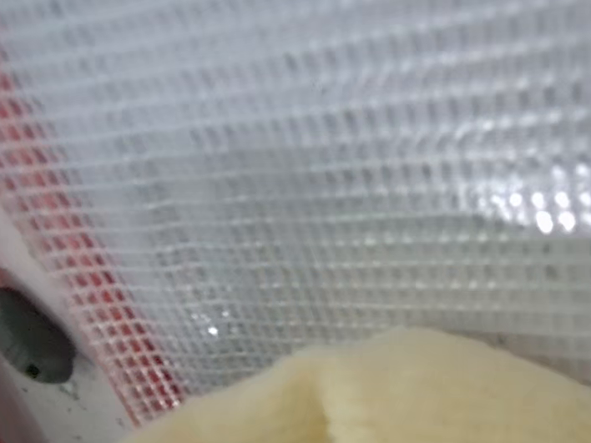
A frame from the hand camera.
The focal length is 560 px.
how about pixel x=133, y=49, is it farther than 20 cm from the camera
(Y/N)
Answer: N.
